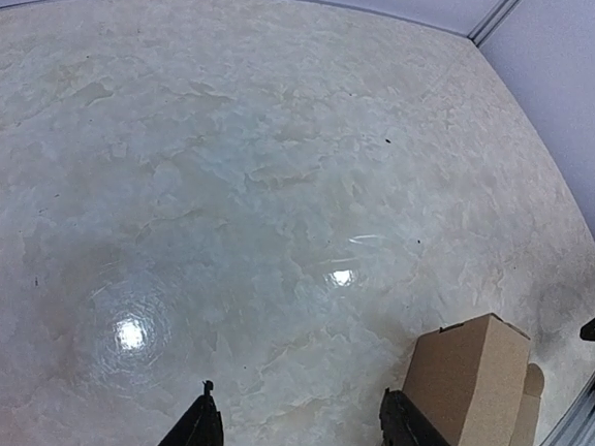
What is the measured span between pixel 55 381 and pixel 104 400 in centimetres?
3.8

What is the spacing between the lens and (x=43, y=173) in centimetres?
25.4

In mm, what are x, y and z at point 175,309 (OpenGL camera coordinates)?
(-89, -63, -252)

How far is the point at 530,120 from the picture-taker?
0.702m

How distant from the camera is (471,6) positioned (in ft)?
2.169

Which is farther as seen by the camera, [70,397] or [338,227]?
[338,227]

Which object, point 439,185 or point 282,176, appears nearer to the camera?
point 282,176

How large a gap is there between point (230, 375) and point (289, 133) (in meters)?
0.238

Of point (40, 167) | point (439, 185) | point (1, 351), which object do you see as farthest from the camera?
point (439, 185)

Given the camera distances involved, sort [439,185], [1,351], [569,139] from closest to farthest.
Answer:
[1,351] → [439,185] → [569,139]

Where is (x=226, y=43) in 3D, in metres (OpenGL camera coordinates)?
(-0.085, 0.216, -0.398)

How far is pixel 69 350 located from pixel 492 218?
18.95 inches

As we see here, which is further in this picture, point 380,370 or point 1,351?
point 380,370

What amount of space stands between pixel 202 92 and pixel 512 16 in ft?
2.555

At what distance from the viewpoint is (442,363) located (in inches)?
9.88

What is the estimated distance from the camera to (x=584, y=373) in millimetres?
386

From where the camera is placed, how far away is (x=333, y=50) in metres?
0.468

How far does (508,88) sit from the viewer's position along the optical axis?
739 millimetres

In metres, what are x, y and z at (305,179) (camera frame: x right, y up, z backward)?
(0.007, 0.042, -0.347)

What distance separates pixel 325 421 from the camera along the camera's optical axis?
252 mm

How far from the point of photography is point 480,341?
0.224m

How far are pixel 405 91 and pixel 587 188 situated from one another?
1.604 ft

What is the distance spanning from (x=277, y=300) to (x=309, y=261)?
0.153 feet
